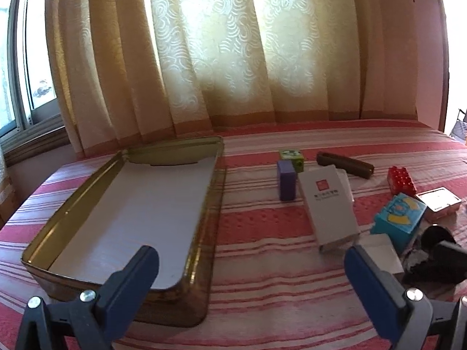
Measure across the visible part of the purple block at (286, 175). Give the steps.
Physical size ~ 5.1 cm
Opposite edges: (286, 160), (287, 200)
Size in pixels = sqrt((287 - 286)**2 + (200 - 160)**2) = 40 px
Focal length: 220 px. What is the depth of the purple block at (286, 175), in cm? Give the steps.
Depth = focal length * physical size / size in pixels = 220 * 5.1 / 40 = 28.1 cm
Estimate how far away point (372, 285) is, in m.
0.075
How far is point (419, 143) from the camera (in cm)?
41.7
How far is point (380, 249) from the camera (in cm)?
16.4
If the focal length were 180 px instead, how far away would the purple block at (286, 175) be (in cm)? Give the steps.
Depth = focal length * physical size / size in pixels = 180 * 5.1 / 40 = 22.9 cm
